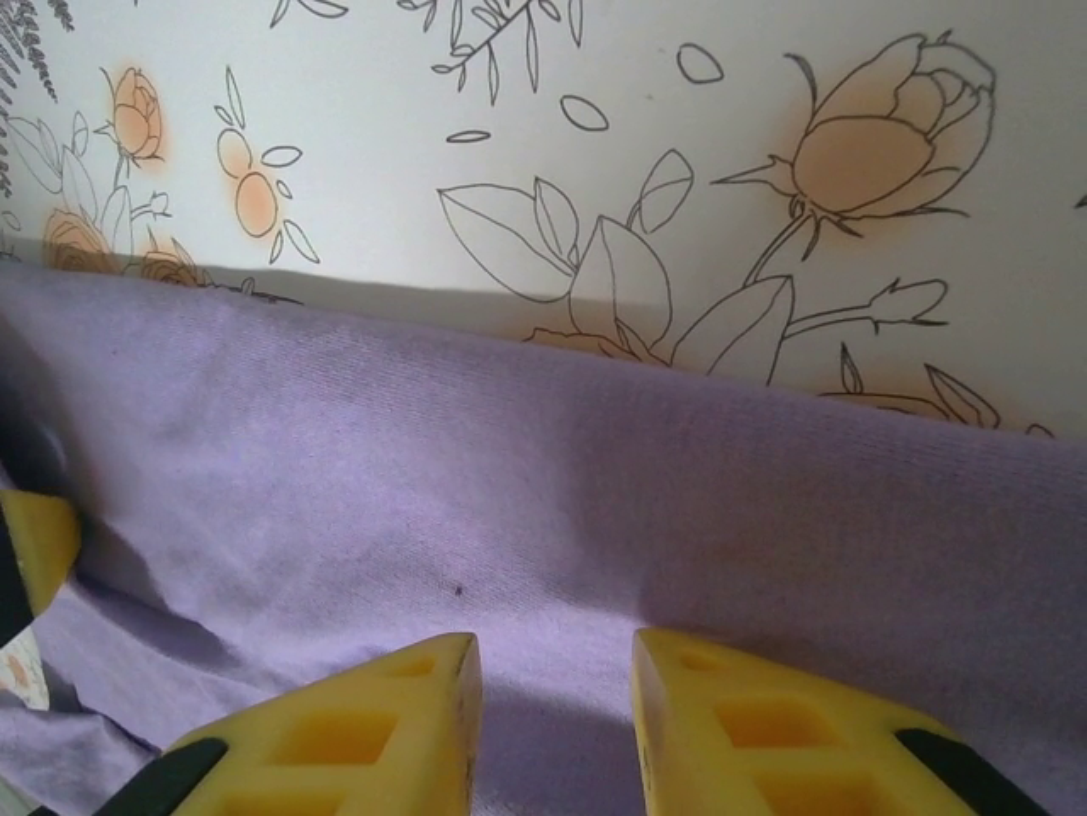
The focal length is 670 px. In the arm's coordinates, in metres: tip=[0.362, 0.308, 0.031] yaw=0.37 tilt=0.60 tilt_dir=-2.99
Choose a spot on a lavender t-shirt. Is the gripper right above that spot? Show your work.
Lavender t-shirt: at (508, 492)
Spot straight below the gripper: (589, 626)
Offset right in the picture ≈ -0.014 m
Offset up in the picture ≈ 0.019 m
Picture right, in the arm's axes = (cos(yaw), sin(yaw)) = (cos(0.37), sin(0.37)) = (0.932, 0.362)
Picture up, in the arm's axes = (-sin(yaw), cos(yaw)) = (-0.362, 0.932)
Move = offset right · picture right + offset up · picture up = -0.014 · (0.932, 0.362) + 0.019 · (-0.362, 0.932) = (-0.020, 0.013) m
New position = tip + move = (0.362, 0.308) + (-0.020, 0.013) = (0.342, 0.321) m
Length of the move = √((-0.020)² + 0.013²) = 0.024 m
Lined up (within 0.02 m)? 0.024 ≥ 0.02, so no
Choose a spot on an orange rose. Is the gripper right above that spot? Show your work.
Orange rose: at (867, 145)
Spot straight below the gripper: (589, 626)
Offset right in the picture ≈ 0.030 m
Offset up in the picture ≈ 0.067 m
Picture right, in the arm's axes = (cos(yaw), sin(yaw)) = (cos(0.37), sin(0.37)) = (0.932, 0.362)
Picture up, in the arm's axes = (-sin(yaw), cos(yaw)) = (-0.362, 0.932)
Move = offset right · picture right + offset up · picture up = 0.030 · (0.932, 0.362) + 0.067 · (-0.362, 0.932) = (0.004, 0.073) m
New position = tip + move = (0.362, 0.308) + (0.004, 0.073) = (0.366, 0.381) m
Length of the move = √(0.004² + 0.073²) = 0.073 m
Lined up (within 0.02 m)? 0.073 ≥ 0.02, so no
